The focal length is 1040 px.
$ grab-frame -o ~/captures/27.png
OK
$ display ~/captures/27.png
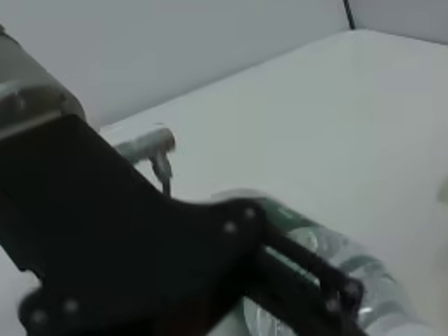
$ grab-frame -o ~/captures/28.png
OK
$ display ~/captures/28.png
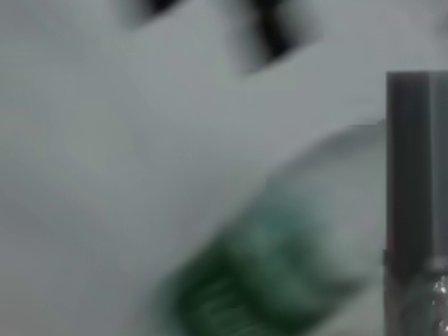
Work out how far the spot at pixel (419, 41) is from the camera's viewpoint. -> around 88.5 centimeters
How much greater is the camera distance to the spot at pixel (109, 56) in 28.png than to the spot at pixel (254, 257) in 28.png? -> around 18.7 centimeters
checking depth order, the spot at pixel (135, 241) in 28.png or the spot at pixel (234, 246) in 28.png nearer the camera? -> the spot at pixel (234, 246) in 28.png
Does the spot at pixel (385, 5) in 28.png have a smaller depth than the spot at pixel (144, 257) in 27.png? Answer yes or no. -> no
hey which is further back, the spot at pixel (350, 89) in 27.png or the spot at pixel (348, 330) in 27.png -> the spot at pixel (350, 89) in 27.png
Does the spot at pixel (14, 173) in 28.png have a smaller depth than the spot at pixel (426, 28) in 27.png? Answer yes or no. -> yes
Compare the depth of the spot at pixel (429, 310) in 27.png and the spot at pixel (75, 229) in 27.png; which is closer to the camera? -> the spot at pixel (75, 229) in 27.png
